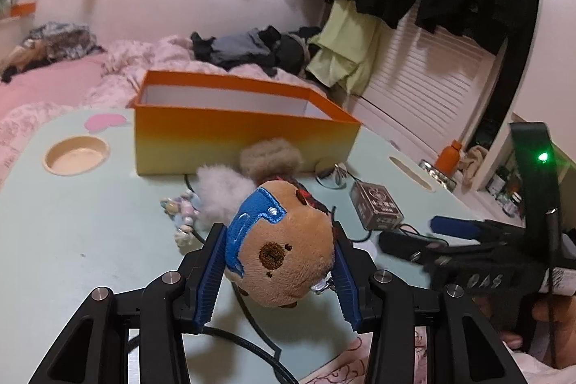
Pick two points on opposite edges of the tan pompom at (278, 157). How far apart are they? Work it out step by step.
Actual span ≈ 5.9 cm
Endpoints: (239, 168), (301, 152)
Span in the image = √((301 − 239)² + (168 − 152)²) = 64 px
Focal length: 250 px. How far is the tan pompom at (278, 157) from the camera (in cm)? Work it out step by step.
Distance from the camera = focal length × actual span ÷ span in the image = 250 × 5.9 ÷ 64 = 23.0 cm
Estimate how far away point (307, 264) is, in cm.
9.1
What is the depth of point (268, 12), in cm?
132.0
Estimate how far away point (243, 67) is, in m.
1.073
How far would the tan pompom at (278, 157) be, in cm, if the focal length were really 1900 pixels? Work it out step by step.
Distance from the camera = focal length × actual span ÷ span in the image = 1900 × 5.9 ÷ 64 = 175.2 cm
